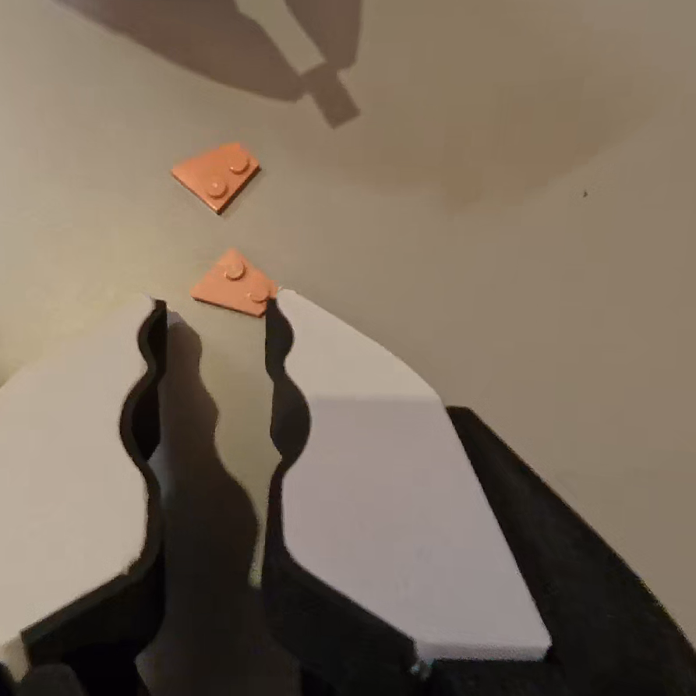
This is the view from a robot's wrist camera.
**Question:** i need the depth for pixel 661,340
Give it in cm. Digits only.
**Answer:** 17.0

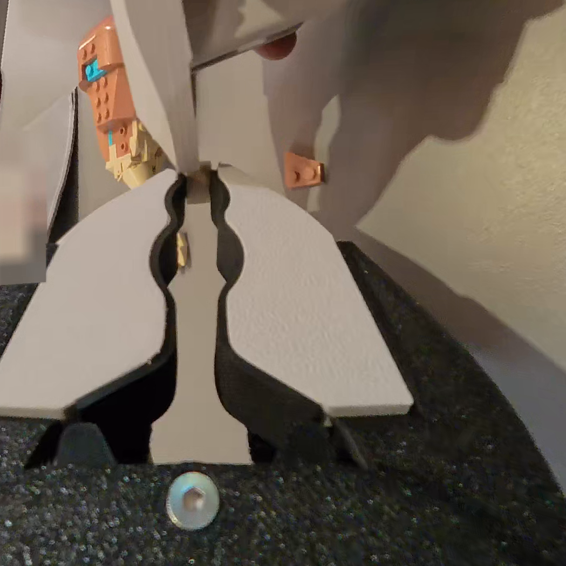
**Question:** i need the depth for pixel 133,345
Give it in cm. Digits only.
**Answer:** 7.2

